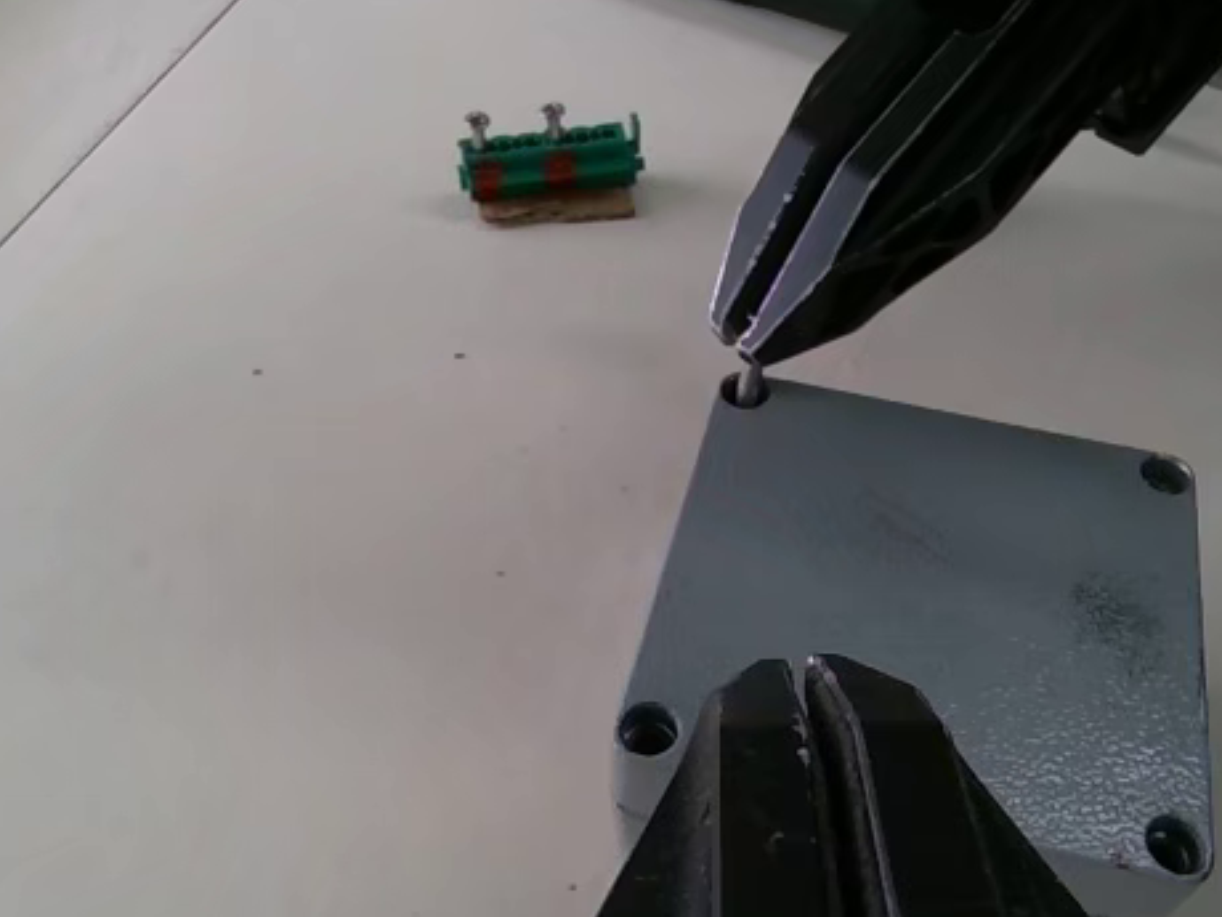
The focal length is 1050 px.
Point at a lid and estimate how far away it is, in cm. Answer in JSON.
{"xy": [955, 615], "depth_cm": 14.0}
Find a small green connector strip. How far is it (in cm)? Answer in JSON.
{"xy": [548, 174], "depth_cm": 27.3}
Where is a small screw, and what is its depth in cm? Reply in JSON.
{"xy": [747, 386], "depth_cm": 15.1}
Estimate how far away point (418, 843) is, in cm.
18.1
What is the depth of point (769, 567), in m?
0.142
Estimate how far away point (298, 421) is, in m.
0.236
